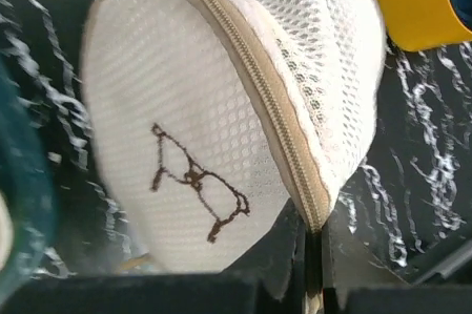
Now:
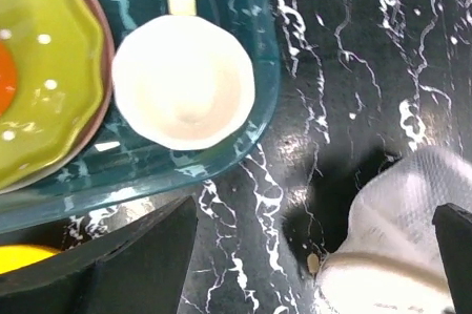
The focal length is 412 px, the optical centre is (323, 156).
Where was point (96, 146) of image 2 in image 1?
out of view
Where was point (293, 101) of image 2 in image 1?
[89, 196]
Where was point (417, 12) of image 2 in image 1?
hidden
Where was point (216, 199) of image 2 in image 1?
out of view
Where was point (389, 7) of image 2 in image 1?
hidden
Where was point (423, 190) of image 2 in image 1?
hidden
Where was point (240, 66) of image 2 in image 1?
out of view
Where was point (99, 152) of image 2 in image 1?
out of view
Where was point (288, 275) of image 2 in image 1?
out of view
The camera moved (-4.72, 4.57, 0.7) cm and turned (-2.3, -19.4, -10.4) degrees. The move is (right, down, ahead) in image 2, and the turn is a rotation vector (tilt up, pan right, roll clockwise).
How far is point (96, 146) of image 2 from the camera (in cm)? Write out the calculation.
Same point in image 1: out of view, so can't triangulate
Estimated depth: about 34.1 cm
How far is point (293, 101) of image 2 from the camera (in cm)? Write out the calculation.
Same point in image 1: (89, 196)
Lens distortion: small
Without the rotation = (89, 196) rotated by (2.3, 19.4, 10.4) degrees = (247, 150)
Shift in y = 150 - 101 = 49 px
Pixels from centre = 150 - 156 = -6 px
Depth = (focal length * move down - pixels from centre * move ahead) / shift = (412 * 4.57 - (-6) * 0.7) / 49 = (1882.84 - (-4.2)) / 49 = 1887.04 / 49 = 38.5 cm
